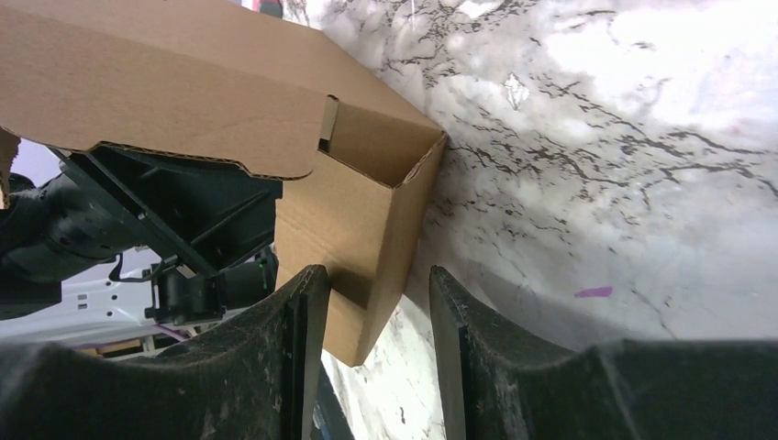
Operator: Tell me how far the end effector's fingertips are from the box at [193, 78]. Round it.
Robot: About 9 centimeters.
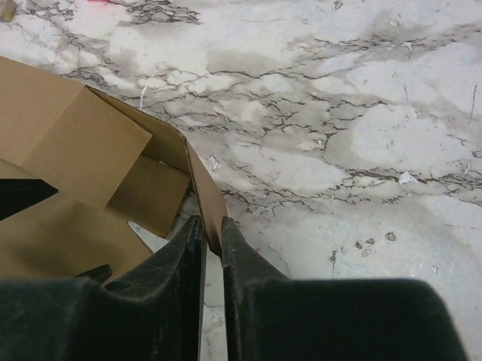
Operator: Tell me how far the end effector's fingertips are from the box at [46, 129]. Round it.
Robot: About 8 centimeters.
